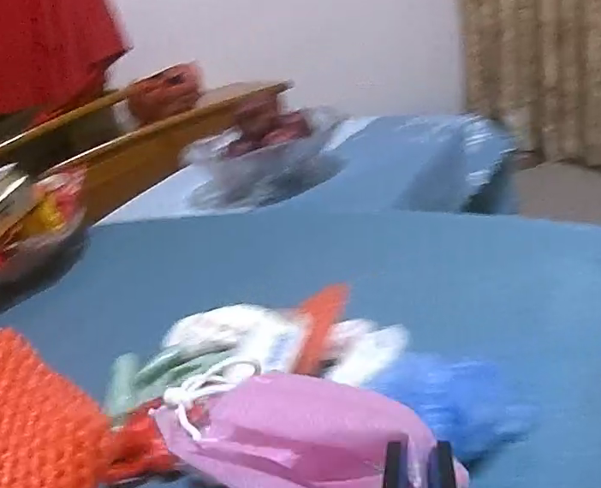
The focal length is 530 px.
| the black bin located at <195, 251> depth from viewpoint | No black bin in this image |
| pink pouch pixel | <312, 448> |
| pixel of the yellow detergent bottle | Not in view |
